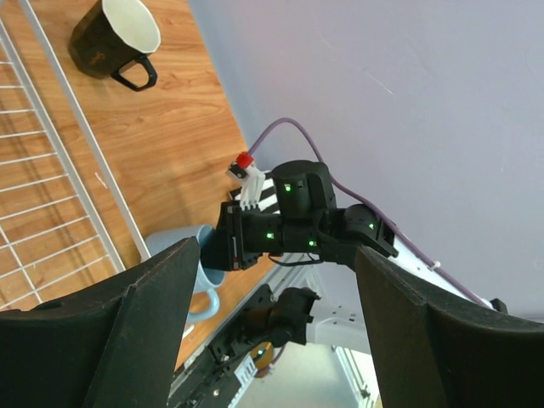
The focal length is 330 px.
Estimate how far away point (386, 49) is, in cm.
64.4
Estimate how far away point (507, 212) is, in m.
0.643
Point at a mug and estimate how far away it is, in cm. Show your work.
Pixel: (116, 37)
Opposite edges: (70, 39), (158, 47)
Size in pixels = sqrt((158 - 70)**2 + (47 - 39)**2) = 88 px
Actual size ~ 11.6 cm
Depth = focal length * actual size / size in pixels = 330 * 11.6 / 88 = 43.5 cm
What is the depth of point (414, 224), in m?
0.737
